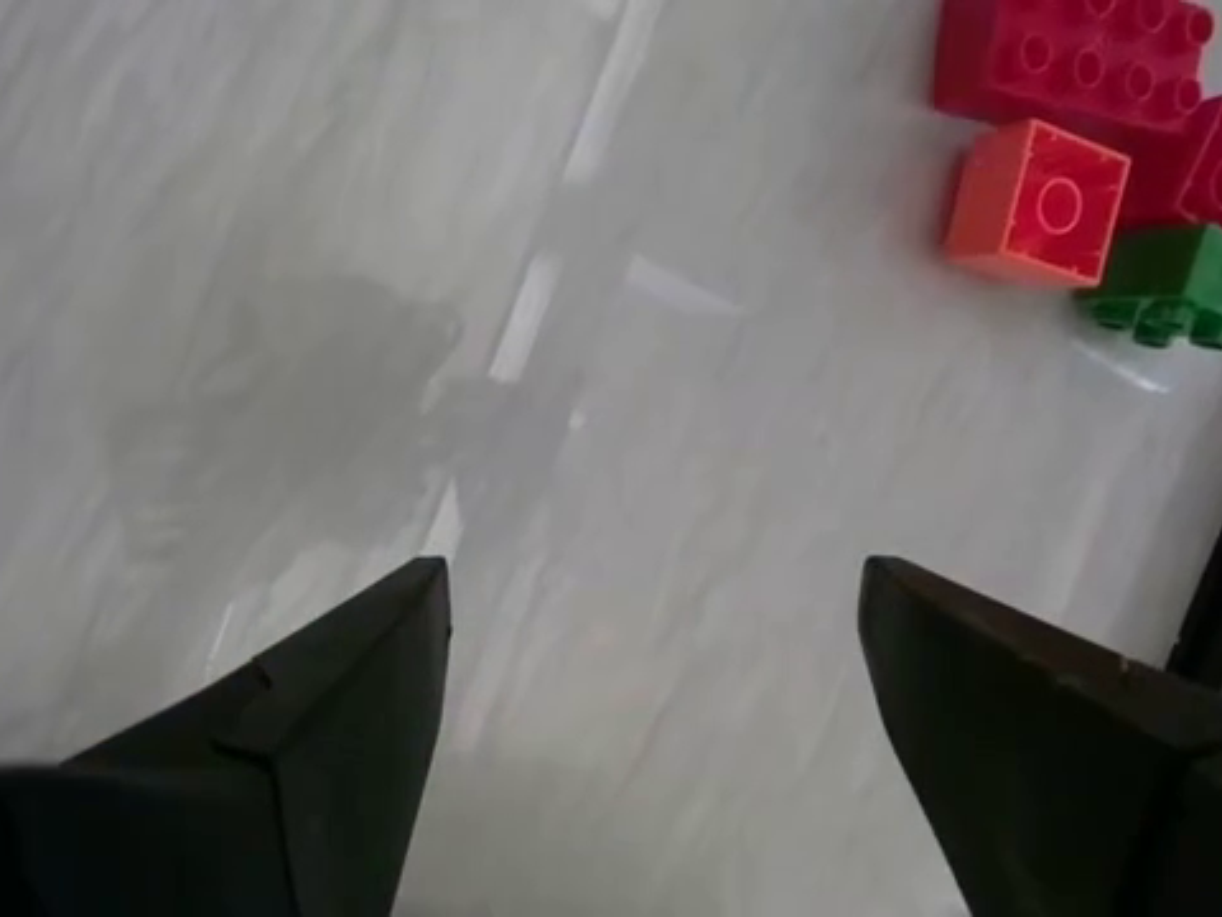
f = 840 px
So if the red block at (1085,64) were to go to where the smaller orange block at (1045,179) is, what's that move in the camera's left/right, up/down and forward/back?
left by 0.009 metres, down by 0.027 metres, forward by 0.002 metres

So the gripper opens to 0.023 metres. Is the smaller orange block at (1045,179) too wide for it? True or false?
true

